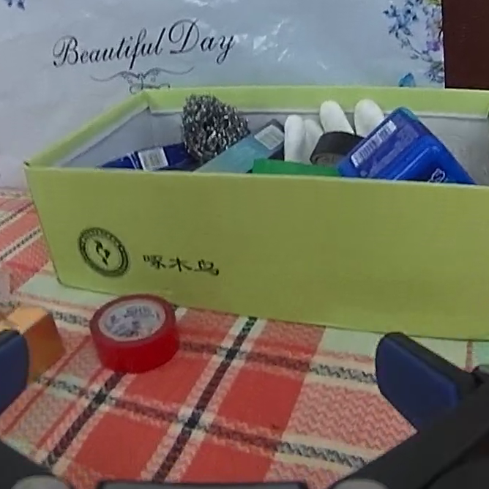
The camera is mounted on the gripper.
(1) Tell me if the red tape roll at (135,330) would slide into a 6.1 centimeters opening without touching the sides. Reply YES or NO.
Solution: YES
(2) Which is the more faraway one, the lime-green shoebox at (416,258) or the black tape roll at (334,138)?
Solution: the black tape roll
